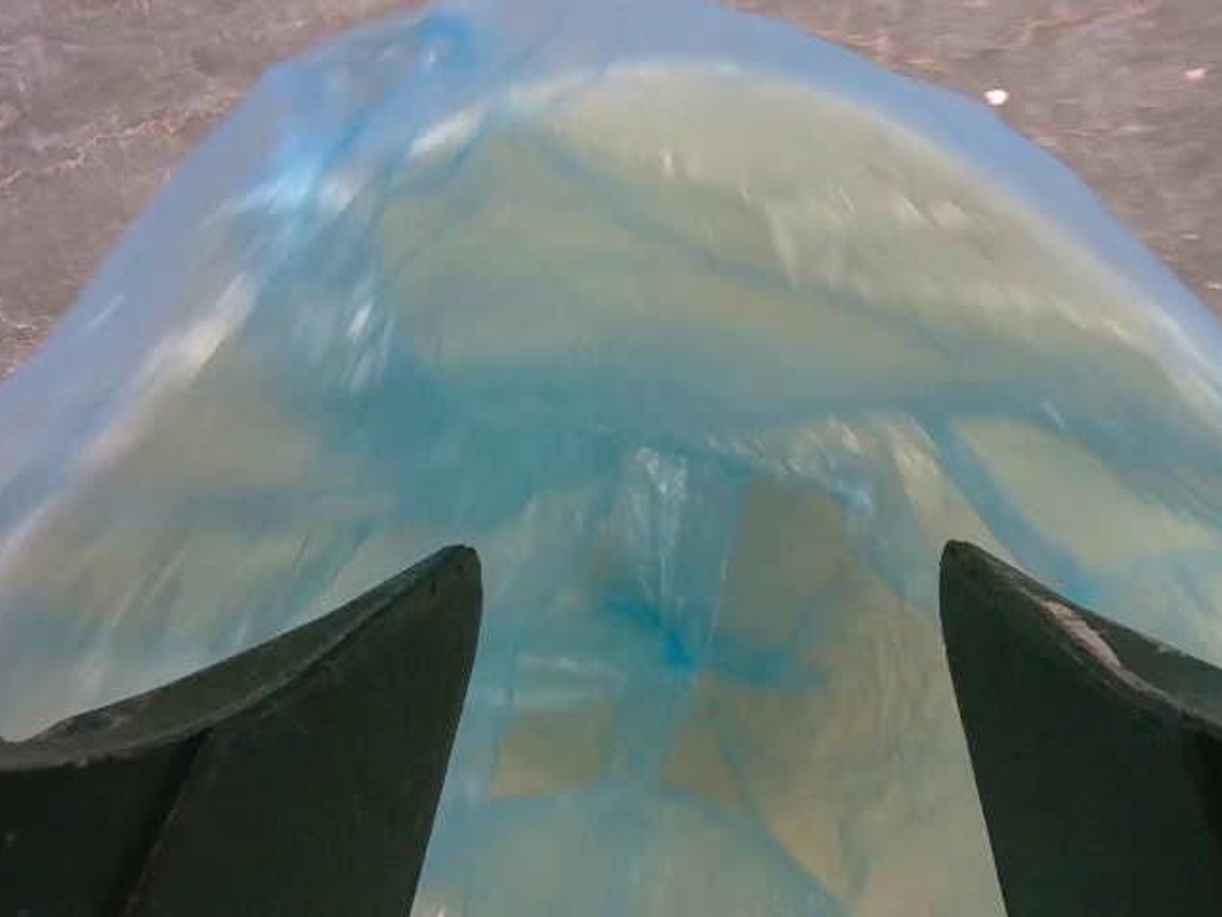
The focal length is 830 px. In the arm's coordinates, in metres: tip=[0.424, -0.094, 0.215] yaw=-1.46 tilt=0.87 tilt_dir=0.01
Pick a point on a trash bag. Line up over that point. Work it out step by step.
Trash bag: at (600, 291)
Where the gripper would land: (650, 497)
Gap right in the picture ≈ -0.021 m
Gap up in the picture ≈ 0.085 m
Picture right, in the arm's axes = (cos(yaw), sin(yaw)) = (cos(-1.46), sin(-1.46)) = (0.111, -0.994)
Picture up, in the arm's axes = (-sin(yaw), cos(yaw)) = (0.994, 0.111)
Move = gap right * picture right + gap up * picture up = -0.021 * (0.111, -0.994) + 0.085 * (0.994, 0.111) = (0.082, 0.030) m
New position = tip + move = (0.424, -0.094) + (0.082, 0.030) = (0.506, -0.064) m
Distance to move = sqrt(0.082^2 + 0.030^2) = 0.087 m
Lined up already (within 0.02 m)? 0.087 >= 0.02, so no
